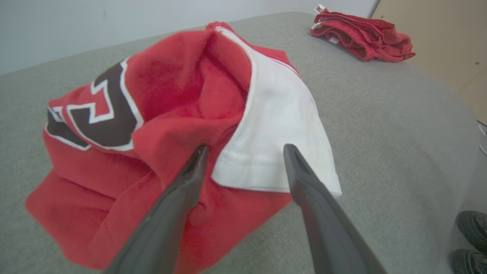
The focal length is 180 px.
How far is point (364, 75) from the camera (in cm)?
29.2
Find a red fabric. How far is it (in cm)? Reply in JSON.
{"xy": [369, 37], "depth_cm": 30.3}
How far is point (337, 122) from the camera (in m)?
0.217
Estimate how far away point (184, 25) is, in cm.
48.7
